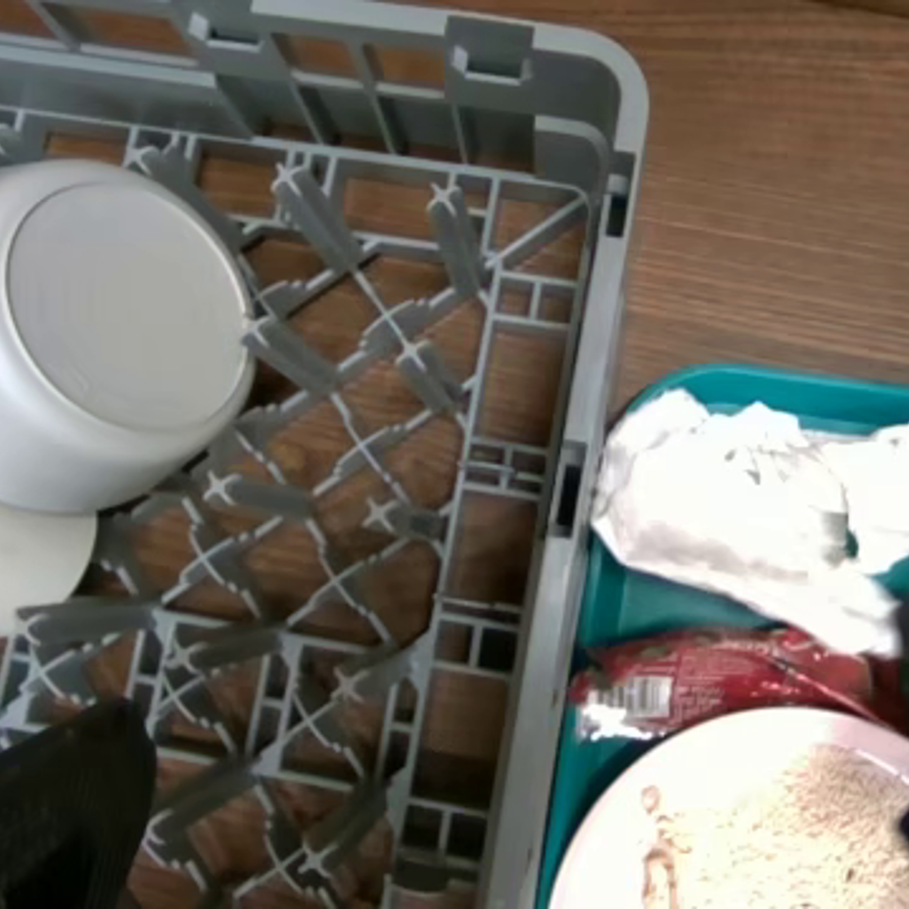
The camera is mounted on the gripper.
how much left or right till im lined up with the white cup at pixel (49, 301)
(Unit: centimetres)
left by 14.4 cm
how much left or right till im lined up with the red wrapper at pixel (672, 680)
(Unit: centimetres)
right by 4.9 cm
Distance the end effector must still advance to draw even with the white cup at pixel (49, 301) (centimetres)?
16.0 cm
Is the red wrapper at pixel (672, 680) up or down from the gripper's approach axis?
down
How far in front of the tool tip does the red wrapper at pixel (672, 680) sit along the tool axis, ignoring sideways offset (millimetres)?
176 mm
